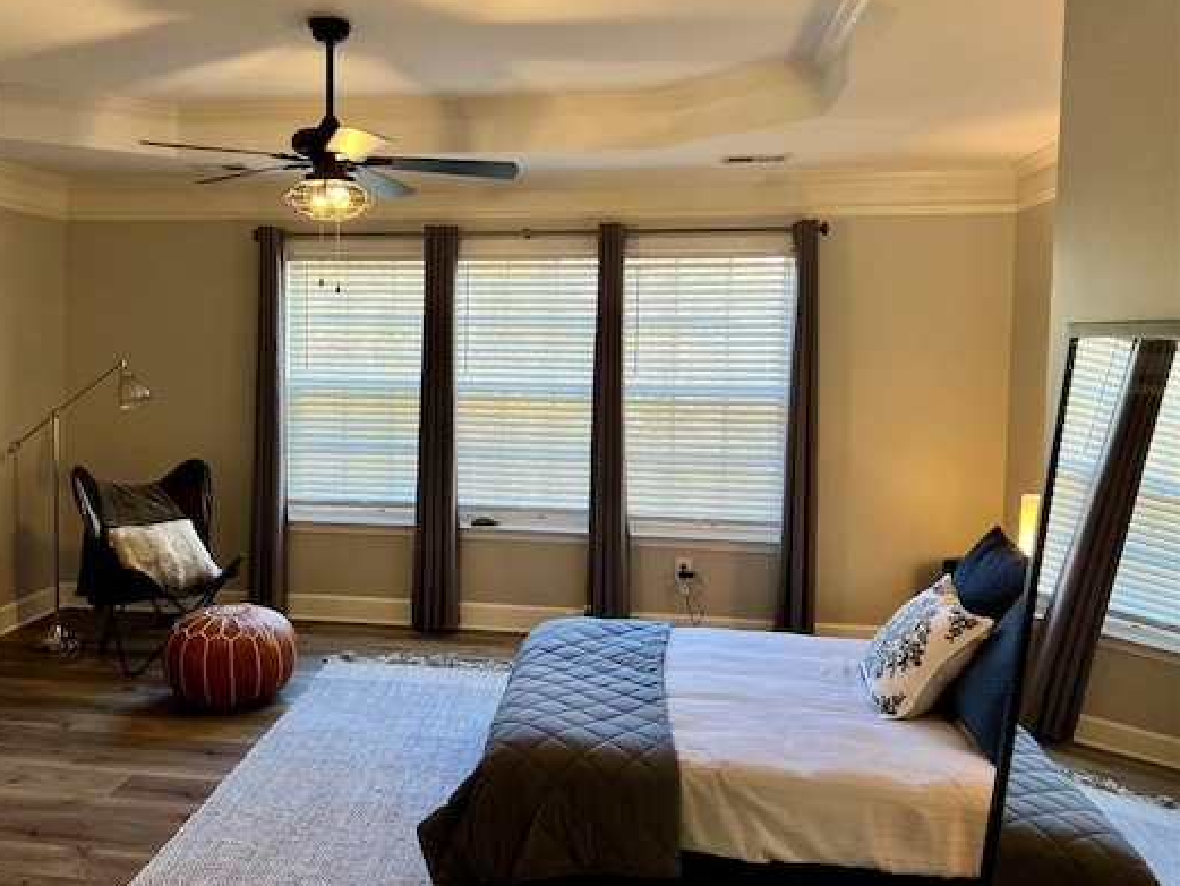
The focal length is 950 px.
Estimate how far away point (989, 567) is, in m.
3.039
